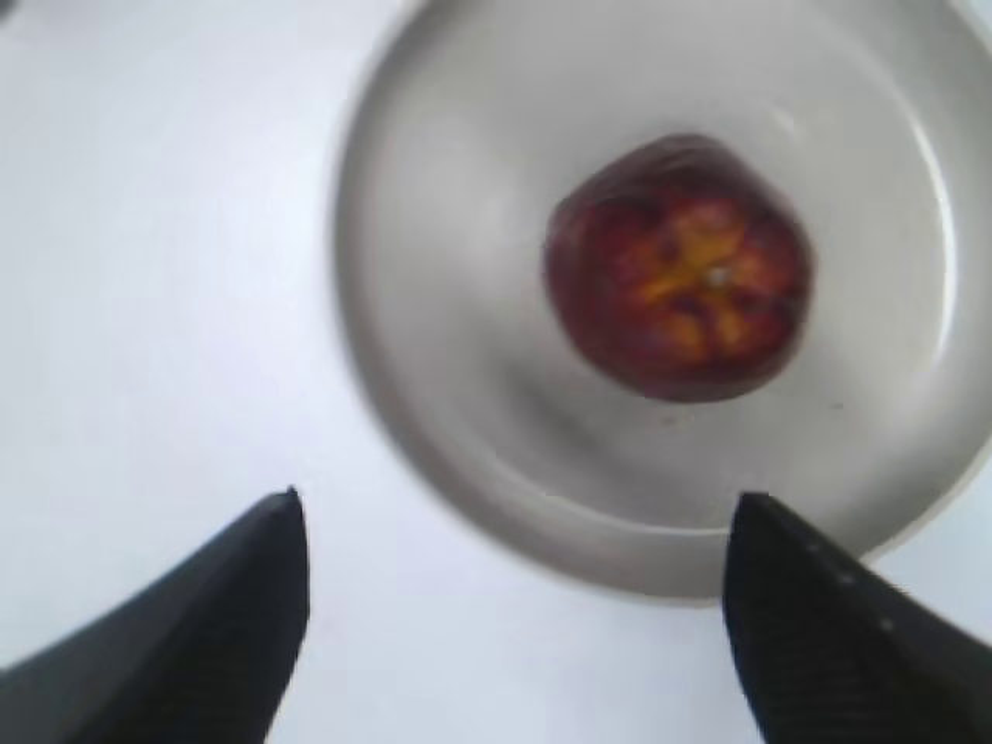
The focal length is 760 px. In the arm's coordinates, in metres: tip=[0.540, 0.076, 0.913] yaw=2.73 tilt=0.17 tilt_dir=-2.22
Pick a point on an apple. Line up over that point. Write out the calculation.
Apple: at (679, 264)
Where the gripper would land: (491, 367)
Offset right in the image ≈ 0.056 m
Offset up in the image ≈ 0.037 m
Image right, in the arm's axes = (cos(yaw), sin(yaw)) = (cos(2.73), sin(2.73)) = (-0.916, 0.400)
Image up, in the arm's axes = (-sin(yaw), cos(yaw)) = (-0.400, -0.916)
Move = offset right · image right + offset up · image up = 0.056 · (-0.916, 0.400) + 0.037 · (-0.400, -0.916) = (-0.066, -0.011) m
Target = tip + move = (0.540, 0.076) + (-0.066, -0.011) = (0.474, 0.065) m
Length of the move = √((-0.066)² + (-0.011)²) = 0.067 m
Lined up to begin with (within 0.02 m)? 0.067 ≥ 0.02, so no
